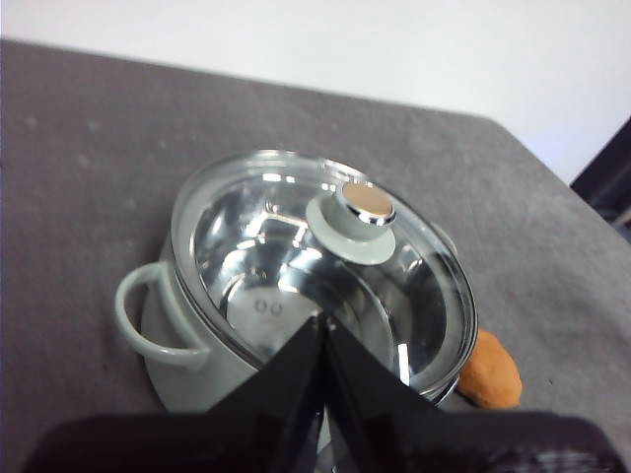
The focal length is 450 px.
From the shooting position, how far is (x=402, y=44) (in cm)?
87.6

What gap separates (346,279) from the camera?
44.8 centimetres

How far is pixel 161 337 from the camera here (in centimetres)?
30.0

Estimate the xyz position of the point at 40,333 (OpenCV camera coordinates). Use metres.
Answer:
(-0.221, 0.076, 0.353)

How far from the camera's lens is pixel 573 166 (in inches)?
58.29

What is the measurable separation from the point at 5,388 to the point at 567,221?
35.64 inches

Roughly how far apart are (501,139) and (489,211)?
1.183 ft

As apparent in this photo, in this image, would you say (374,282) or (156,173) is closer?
(374,282)

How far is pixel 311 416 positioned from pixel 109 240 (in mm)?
398

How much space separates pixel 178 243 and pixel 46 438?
0.241 meters

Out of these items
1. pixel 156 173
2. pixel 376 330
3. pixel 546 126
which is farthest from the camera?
pixel 546 126

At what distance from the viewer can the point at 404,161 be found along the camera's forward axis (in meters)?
0.798

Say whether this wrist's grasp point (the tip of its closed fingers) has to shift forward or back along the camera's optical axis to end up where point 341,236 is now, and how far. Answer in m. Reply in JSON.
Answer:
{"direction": "forward", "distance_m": 0.168}

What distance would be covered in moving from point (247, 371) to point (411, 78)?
33.21 inches

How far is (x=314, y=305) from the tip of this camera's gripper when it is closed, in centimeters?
32.9

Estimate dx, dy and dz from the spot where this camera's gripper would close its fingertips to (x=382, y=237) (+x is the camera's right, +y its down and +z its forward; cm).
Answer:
(4.1, -2.6, 17.6)

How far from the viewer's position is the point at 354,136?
79.0cm

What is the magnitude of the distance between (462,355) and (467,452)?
0.931ft

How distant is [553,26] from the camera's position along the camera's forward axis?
983 millimetres

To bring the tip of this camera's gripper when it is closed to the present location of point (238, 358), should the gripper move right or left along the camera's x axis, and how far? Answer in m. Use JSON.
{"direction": "left", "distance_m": 0.047}

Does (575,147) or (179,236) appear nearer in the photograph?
(179,236)

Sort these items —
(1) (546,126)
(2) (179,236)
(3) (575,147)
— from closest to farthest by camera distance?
(2) (179,236), (1) (546,126), (3) (575,147)

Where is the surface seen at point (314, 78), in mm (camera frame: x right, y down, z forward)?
(-17, -304, 859)

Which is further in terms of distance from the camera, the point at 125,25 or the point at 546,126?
the point at 546,126

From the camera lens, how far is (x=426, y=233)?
412 millimetres

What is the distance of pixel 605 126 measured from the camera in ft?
4.496

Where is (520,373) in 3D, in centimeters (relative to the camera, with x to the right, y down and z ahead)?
(23.0, 16.0, 52.6)
